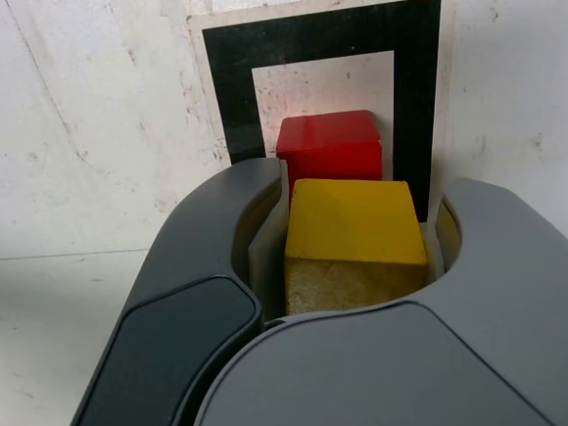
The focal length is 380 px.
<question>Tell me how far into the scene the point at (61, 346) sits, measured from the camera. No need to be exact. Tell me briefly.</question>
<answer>Looks like 26cm.</answer>
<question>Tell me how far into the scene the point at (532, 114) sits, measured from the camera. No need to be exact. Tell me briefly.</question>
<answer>Looks like 17cm.</answer>
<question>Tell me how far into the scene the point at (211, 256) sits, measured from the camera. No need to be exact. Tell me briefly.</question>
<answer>Looks like 8cm.</answer>
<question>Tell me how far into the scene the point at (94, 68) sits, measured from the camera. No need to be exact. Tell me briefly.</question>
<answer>Looks like 16cm.</answer>
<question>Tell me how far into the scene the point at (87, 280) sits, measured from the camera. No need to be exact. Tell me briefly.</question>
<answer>Looks like 23cm.</answer>
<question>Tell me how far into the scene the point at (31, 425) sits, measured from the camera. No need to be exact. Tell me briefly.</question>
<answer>Looks like 32cm.</answer>
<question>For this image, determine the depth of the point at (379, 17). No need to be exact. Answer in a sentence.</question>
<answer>I'd say 15cm.</answer>
